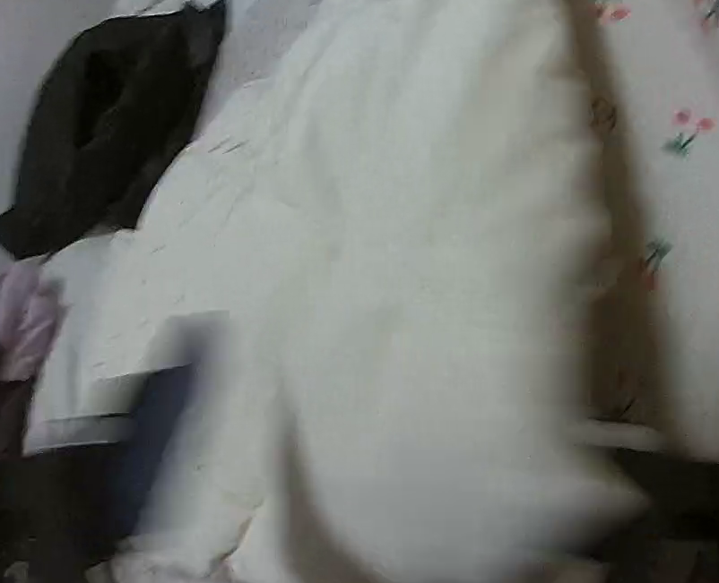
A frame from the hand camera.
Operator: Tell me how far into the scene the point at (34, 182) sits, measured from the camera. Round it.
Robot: About 82 cm.
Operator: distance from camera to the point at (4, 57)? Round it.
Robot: About 114 cm.
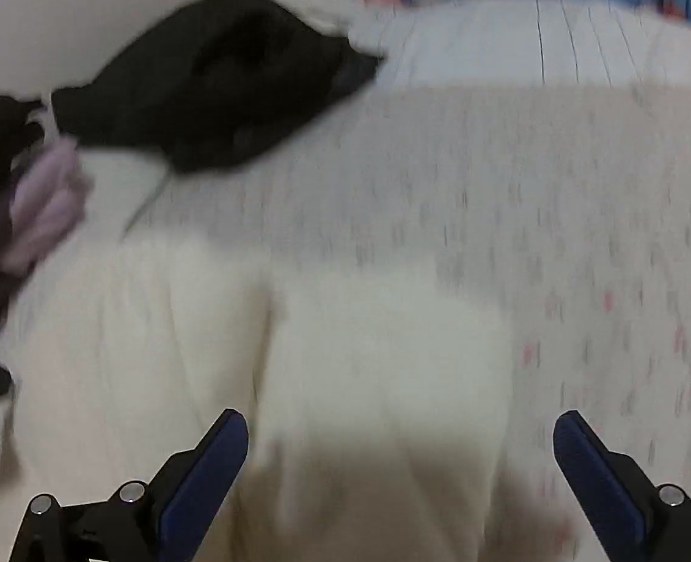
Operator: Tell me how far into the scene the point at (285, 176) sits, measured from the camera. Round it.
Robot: About 44 cm.
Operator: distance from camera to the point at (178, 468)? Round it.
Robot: About 8 cm.
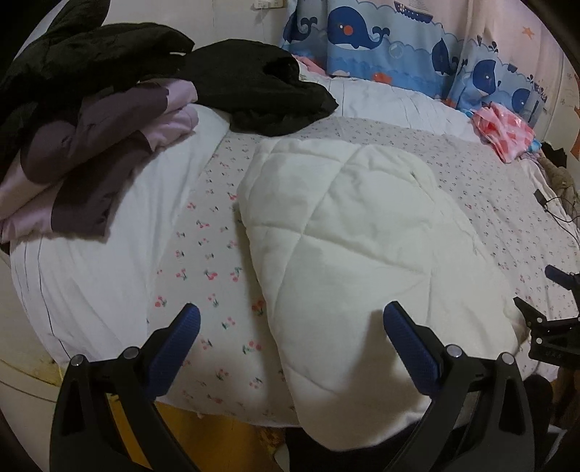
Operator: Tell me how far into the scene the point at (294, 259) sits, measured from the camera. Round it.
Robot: About 16 cm.
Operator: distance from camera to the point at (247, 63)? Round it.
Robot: About 42 cm.
